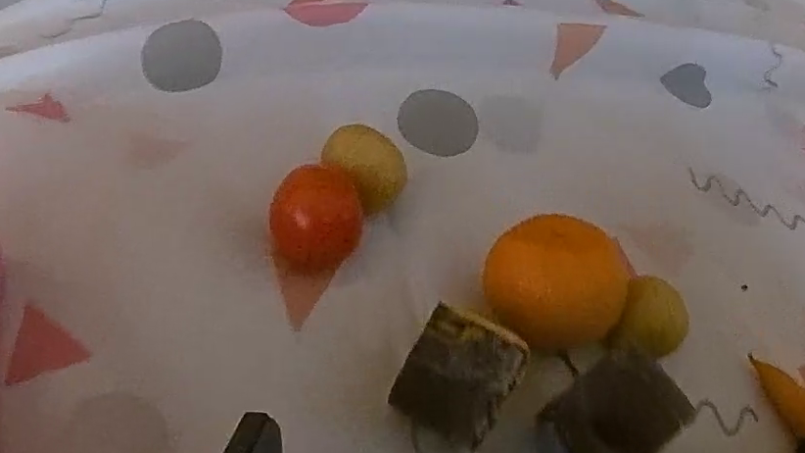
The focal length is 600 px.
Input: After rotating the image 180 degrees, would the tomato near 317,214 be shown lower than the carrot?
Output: yes
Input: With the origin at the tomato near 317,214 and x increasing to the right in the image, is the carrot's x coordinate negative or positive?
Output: positive
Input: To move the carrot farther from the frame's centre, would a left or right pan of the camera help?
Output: left
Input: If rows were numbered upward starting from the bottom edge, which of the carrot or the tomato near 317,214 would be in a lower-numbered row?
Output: the carrot
